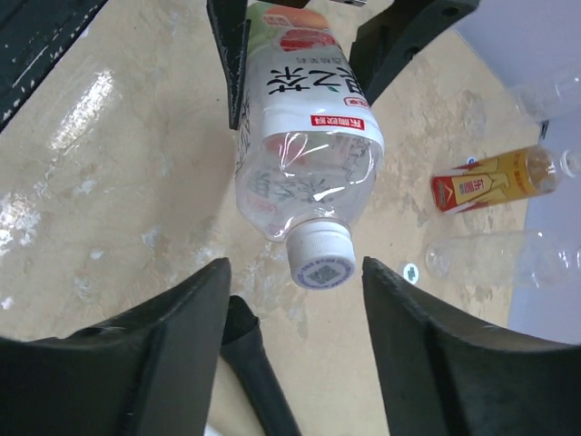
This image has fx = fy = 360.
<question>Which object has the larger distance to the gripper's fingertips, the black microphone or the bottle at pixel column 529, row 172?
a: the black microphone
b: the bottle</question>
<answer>b</answer>
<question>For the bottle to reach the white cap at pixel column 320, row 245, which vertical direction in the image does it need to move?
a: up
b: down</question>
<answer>b</answer>
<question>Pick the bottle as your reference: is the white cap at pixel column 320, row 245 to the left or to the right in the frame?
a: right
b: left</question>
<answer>b</answer>
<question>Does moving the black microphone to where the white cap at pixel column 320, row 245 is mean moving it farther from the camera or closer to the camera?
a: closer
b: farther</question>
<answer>a</answer>
